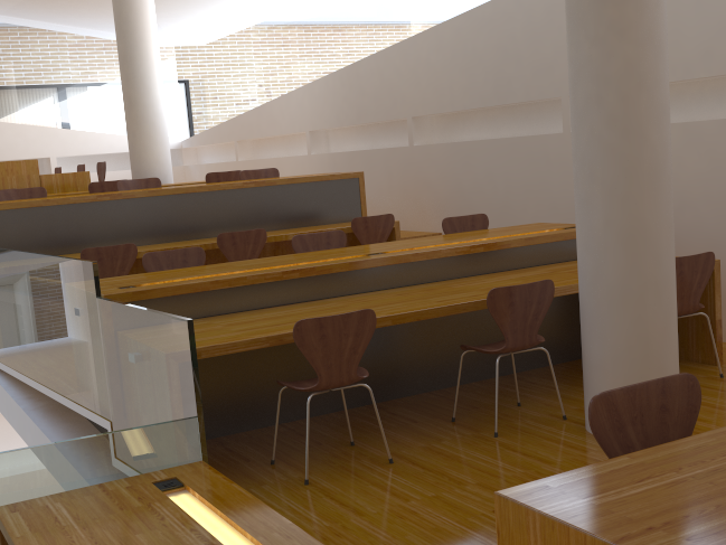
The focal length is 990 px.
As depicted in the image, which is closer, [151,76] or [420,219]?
[420,219]

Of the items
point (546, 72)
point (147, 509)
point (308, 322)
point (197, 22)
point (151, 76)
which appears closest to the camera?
point (147, 509)

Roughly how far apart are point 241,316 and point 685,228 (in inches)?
122

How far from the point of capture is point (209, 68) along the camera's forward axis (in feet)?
45.4

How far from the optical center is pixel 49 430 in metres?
5.75

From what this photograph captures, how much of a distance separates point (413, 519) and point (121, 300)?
1888mm

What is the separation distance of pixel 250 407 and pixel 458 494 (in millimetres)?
1514

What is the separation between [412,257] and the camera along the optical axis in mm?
5462

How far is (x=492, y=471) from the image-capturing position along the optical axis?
4082mm

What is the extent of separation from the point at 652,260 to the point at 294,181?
4.39 meters

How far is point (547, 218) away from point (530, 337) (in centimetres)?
306

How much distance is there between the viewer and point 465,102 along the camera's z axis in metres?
8.34

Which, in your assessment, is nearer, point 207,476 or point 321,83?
point 207,476

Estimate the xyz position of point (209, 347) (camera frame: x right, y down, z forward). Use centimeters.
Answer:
(-64, 31, 413)

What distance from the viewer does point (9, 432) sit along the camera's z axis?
14.4 metres

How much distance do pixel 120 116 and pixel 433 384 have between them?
10419 millimetres

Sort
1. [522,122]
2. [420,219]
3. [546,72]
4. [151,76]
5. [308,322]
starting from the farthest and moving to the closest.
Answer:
1. [151,76]
2. [420,219]
3. [522,122]
4. [546,72]
5. [308,322]

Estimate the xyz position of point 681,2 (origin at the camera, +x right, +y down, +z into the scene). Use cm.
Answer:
(198, -167, 616)

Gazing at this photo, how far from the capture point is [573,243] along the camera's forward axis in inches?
237

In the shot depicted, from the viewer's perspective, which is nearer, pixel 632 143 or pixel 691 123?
pixel 632 143

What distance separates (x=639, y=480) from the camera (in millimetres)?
2082

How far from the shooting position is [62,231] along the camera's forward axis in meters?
7.34

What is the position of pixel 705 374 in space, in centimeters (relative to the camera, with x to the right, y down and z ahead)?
(188, 56, 541)
